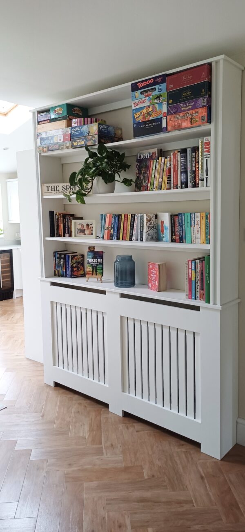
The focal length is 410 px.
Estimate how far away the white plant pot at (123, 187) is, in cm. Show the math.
Endpoints: (114, 187), (134, 188)
Real span ≈ 14.3 cm
Span in the image = √((134 - 114)² + (188 - 187)²) = 20 px
Distance = focal length · real span / span in the image = 410 · 14.3 / 20 = 293.1 cm
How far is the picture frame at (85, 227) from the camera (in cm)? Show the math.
Endpoints: (72, 228), (95, 228)
Real span ≈ 18.3 cm
Span in the image = 95 - 72 = 23 px
Distance = focal length · real span / span in the image = 410 · 18.3 / 23 = 326.2 cm
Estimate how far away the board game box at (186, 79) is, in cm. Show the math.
Endpoints: (166, 82), (211, 72)
Real span ≈ 25.5 cm
Span in the image = √((211 - 166)² + (82 - 72)²) = 46 px
Distance = focal length · real span / span in the image = 410 · 25.5 / 46 = 227.3 cm
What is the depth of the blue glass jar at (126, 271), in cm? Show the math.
Endpoints: (124, 255), (125, 288)
Real span ≈ 23.4 cm
Span in the image = √((125 - 124)² + (288 - 255)²) = 33 px
Distance = focal length · real span / span in the image = 410 · 23.4 / 33 = 290.7 cm
